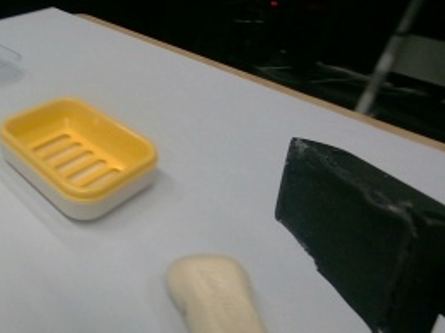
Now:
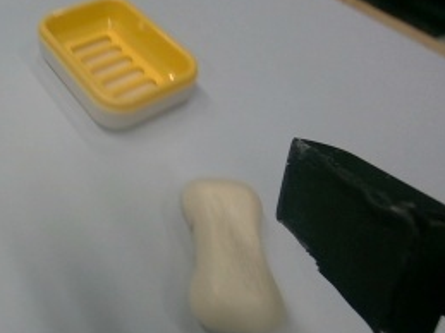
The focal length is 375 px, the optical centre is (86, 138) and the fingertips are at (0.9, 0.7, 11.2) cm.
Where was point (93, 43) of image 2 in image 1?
[53, 142]
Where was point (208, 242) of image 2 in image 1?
[205, 322]
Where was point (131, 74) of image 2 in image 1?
[94, 166]
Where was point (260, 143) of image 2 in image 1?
[232, 215]
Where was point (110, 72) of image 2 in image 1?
[74, 166]
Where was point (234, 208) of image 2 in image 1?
[223, 281]
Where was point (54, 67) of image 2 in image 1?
[17, 167]
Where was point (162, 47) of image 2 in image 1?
[120, 137]
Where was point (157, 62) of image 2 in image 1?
[117, 152]
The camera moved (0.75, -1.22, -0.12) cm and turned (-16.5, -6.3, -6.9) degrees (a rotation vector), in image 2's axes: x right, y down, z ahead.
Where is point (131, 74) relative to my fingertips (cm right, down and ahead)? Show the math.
In image 1: (94, 166)
Lens distortion: small
Without the rotation = (94, 166) rotated by (16.5, 6.3, 6.9) degrees = (139, 60)
Shift in y = 60 - 74 = -14 px
Pixels from centre = 60 - 138 = -78 px
Depth = (focal length · move down - pixels from centre · move ahead) / shift = (375 · (-1.22) - (-78) · (-0.12)) / (-14) = (-457.5 - 9.36) / (-14) = -466.86 / (-14) = 33.3 cm
Right of the camera = (x - centre x) · depth / focal length = (131 - 86) · 33.3 / 375 = 4.0 cm
Down from the camera = (y - centre y) · depth / focal length = (74 - 138) · 33.3 / 375 = -5.7 cm
From the fingertips = (right, down, depth) - fingertips = (4.0, -5.7, 33.3) - (0.9, 0.7, 11.2) = (3.1, -6.4, 22.1) cm
Is that point where the fingertips would close? no
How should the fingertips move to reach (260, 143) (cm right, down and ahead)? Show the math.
In image 1: (232, 215)
Lens distortion: small
Without the rotation = (232, 215) rotated by (16.5, 6.3, 6.9) degrees = (273, 127)
Shift in y = 127 - 143 = -16 px
Pixels from centre = 127 - 138 = -11 px
Depth = (focal length · move down - pixels from centre · move ahead) / shift = (375 · (-1.22) - (-11) · (-0.12)) / (-16) = (-457.5 - 1.32) / (-16) = -458.82 / (-16) = 28.7 cm
Right of the camera = (x - centre x) · depth / focal length = (260 - 86) · 28.7 / 375 = 13.3 cm
Down from the camera = (y - centre y) · depth / focal length = (143 - 138) · 28.7 / 375 = 0.4 cm
From the fingertips = (right, down, depth) - fingertips = (13.3, 0.4, 28.7) - (0.9, 0.7, 11.2) = (12.4, -0.3, 17.5) cm
Is that point where the fingertips would close? no
